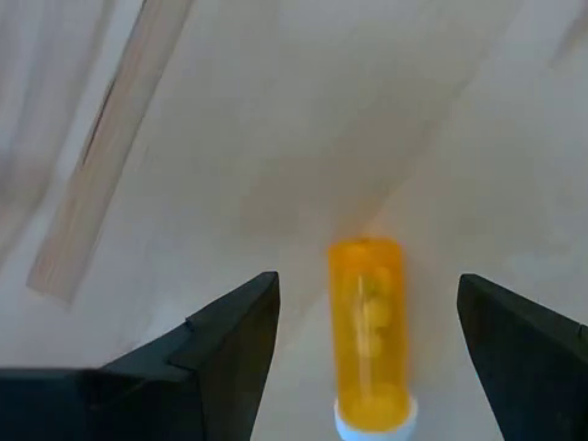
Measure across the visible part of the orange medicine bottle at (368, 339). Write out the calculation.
Real size ≈ 2.5 cm
Endpoints: (333, 341), (406, 338)
Size in the image = √((406 − 333)² + (341 − 338)²) = 73 px
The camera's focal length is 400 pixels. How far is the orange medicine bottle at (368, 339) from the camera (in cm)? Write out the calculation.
Depth = focal length × real size ÷ size in the image = 400 × 2.5 ÷ 73 = 13.7 cm
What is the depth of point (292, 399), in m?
0.165
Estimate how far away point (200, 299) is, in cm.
15.1
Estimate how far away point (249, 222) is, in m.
0.140
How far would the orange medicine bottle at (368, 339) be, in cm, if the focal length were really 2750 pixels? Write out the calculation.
Depth = focal length × real size ÷ size in the image = 2750 × 2.5 ÷ 73 = 94.2 cm
